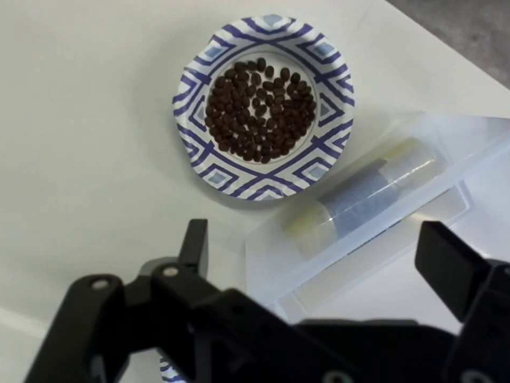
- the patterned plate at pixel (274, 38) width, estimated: 14.2 cm
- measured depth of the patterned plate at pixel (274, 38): 30.9 cm
